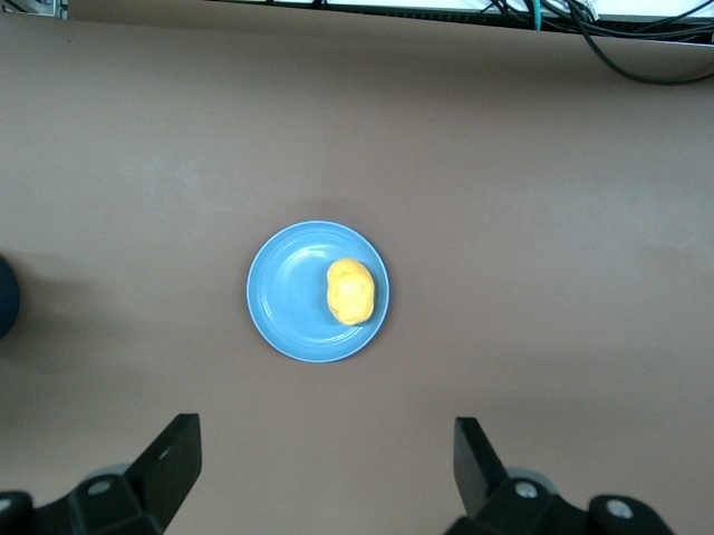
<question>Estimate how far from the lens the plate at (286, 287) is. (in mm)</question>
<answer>about 617 millimetres</answer>
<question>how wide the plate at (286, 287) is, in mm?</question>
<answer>about 200 millimetres</answer>
